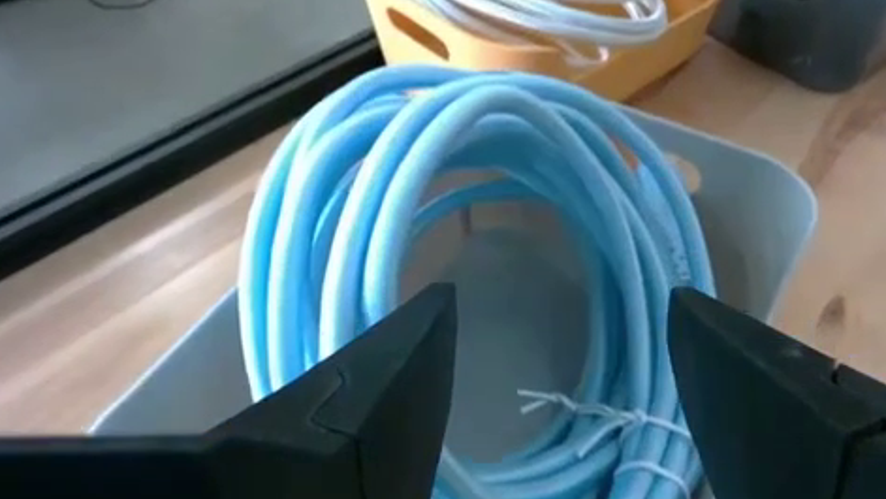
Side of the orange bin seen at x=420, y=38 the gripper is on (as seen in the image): right
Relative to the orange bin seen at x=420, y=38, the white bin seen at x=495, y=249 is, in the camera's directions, 3.5 cm right, 9.8 cm down and 0.4 cm back.
